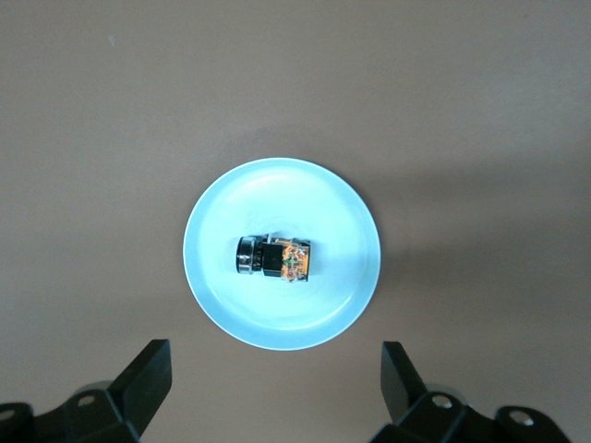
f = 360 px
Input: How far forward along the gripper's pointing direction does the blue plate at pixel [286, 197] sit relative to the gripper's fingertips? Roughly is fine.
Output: 185 mm
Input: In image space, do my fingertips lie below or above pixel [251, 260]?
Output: below
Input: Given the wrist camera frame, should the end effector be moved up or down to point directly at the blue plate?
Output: up
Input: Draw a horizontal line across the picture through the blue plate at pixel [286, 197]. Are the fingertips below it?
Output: yes
